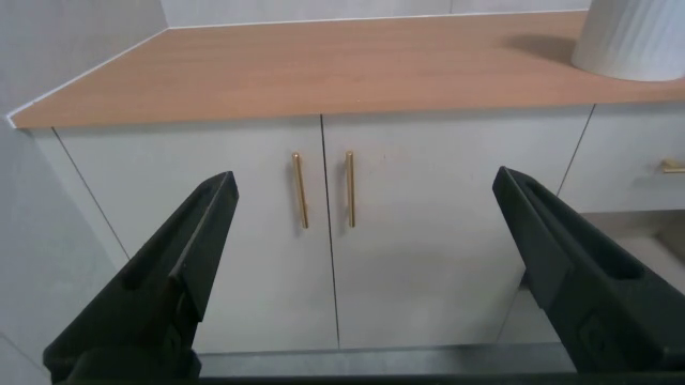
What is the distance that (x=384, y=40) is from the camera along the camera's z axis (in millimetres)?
739

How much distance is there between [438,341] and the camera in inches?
34.81

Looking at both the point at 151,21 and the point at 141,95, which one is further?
the point at 151,21

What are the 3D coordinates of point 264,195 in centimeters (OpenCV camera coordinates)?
(-12.5, -0.3, 57.1)

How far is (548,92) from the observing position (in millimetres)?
473

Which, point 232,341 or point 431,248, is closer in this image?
point 431,248

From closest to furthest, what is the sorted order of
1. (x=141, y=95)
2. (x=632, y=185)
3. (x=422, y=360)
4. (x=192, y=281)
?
(x=192, y=281) → (x=141, y=95) → (x=632, y=185) → (x=422, y=360)

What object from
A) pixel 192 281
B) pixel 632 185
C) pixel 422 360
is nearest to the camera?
pixel 192 281

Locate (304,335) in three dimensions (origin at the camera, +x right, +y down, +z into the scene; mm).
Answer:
(-91, 335, 853)

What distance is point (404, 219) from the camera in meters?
0.617

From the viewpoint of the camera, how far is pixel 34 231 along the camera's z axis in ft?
1.668

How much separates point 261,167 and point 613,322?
0.503 metres

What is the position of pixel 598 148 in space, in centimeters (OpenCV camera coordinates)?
(39.3, -7.5, 53.7)

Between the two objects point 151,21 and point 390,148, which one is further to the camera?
point 151,21

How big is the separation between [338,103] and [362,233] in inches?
10.08

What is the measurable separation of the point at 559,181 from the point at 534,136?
11.0cm

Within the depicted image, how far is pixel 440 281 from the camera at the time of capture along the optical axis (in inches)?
28.82

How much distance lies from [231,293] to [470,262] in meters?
0.489

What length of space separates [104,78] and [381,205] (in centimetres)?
51.9

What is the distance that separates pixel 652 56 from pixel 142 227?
810 millimetres

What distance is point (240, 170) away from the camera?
53.8 cm

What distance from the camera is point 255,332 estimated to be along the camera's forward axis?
0.834 meters

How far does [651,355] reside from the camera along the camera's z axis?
63 mm
